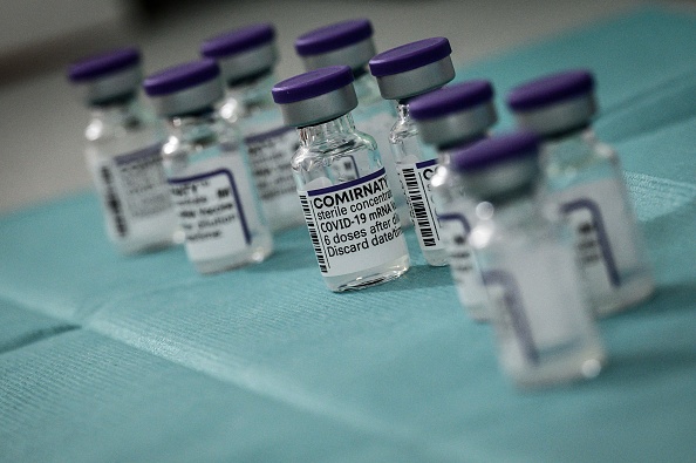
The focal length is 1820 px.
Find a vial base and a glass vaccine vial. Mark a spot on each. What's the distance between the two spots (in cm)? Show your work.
Vial base: at (560, 368), depth ≈ 29.9 cm
Glass vaccine vial: at (527, 266), depth ≈ 29.8 cm
Offset in the image plane ≈ 1.8 cm
Depth offset = 29.9 − 29.8 = 0.1 cm
Distance = √(offset in the image plane² + depth offset²) = √(1.8² + 0.1²) = 1.8 cm
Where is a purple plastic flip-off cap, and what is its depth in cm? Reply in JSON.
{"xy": [554, 102], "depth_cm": 31.2}
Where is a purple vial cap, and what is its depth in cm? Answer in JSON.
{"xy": [496, 151], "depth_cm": 29.1}
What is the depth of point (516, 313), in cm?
29.9
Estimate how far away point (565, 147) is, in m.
0.321
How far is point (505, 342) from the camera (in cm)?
30.0
